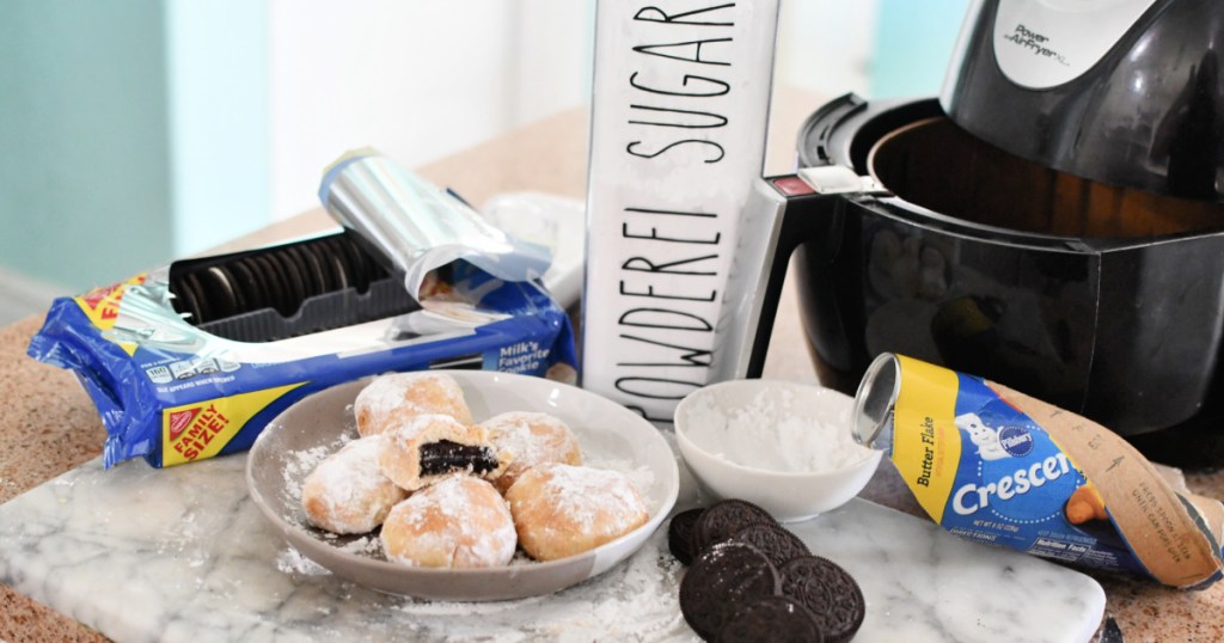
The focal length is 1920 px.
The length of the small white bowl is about 10 cm.
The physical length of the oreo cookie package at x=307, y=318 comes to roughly 28 cm.
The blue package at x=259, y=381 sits 95 cm from the camera.
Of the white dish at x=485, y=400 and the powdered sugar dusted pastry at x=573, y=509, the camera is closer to the powdered sugar dusted pastry.
